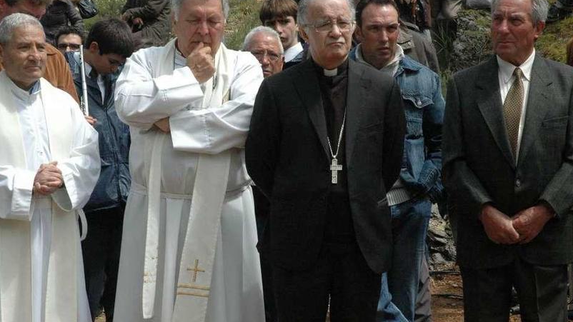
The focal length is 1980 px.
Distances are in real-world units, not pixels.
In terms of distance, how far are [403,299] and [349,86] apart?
2.17 metres

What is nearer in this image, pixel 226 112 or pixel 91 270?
pixel 226 112

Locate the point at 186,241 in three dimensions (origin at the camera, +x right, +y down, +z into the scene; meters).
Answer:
(-0.57, 0.46, 11.27)

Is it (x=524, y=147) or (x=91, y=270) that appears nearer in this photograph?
(x=524, y=147)

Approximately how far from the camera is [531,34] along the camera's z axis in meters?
10.9

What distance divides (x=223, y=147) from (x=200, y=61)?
501mm

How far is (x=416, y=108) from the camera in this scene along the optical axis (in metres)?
12.2

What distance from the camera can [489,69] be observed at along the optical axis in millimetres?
11044

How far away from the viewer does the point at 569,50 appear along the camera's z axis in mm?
15995

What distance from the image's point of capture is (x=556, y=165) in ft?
34.9

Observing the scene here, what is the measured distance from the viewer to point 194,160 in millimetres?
11220

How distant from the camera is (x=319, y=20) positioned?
34.1 ft

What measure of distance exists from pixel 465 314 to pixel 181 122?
1.92 metres

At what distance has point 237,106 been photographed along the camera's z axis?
11.0 m

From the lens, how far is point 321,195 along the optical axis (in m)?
10.2

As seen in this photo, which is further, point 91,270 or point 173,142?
point 91,270

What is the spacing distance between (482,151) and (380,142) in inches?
24.7

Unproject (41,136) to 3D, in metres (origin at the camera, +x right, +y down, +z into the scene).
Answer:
(-1.51, -0.15, 12.20)

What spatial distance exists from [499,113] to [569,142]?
1.34 feet

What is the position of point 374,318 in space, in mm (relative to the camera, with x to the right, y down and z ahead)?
(463, 836, 10475)

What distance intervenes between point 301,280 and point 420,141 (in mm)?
2207
